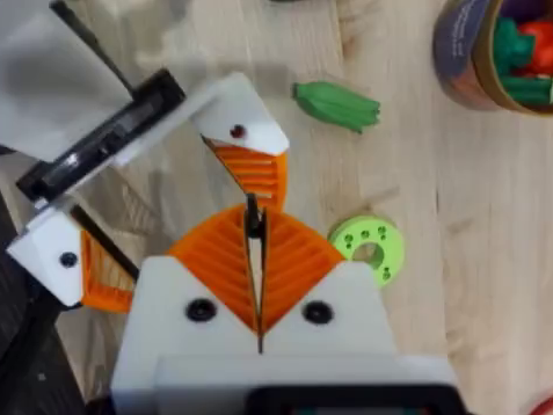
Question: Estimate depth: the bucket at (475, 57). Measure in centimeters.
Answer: 38

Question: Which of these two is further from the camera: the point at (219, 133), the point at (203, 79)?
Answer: point at (203, 79)

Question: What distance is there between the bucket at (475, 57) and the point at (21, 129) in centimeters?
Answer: 36

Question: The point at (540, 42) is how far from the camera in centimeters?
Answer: 40

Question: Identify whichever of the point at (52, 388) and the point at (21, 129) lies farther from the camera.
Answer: point at (52, 388)

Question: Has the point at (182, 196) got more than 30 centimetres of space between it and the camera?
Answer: yes

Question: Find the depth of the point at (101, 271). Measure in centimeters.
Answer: 27

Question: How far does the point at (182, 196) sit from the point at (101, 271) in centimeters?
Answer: 18

